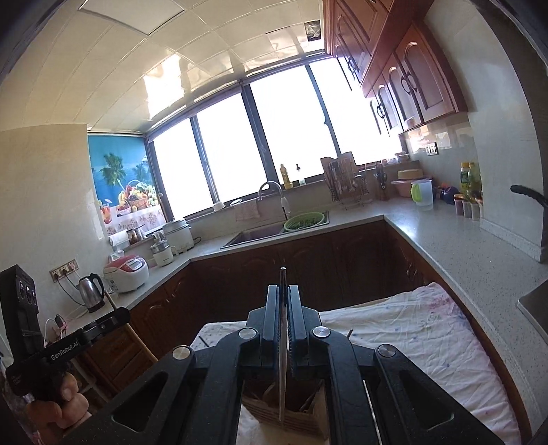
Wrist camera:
Query: What's farther from the viewpoint: point (146, 82) or point (370, 365)?
Result: point (146, 82)
Query: Judging by depth only, is point (145, 180) nearer to the viewer than point (121, 331)? Write 1 for yes and 0 for no.
Result: 0
Query: Checking: how far is point (289, 236) from point (370, 365), in feet?
Result: 4.3
Query: Quick one: depth of point (234, 342), in feet?
Result: 0.2
Query: Say the depth of point (245, 60). (Unit: feet)
Result: 5.1
Query: What depth would a depth sensor at the camera report for point (289, 236), in feet?
Result: 4.5
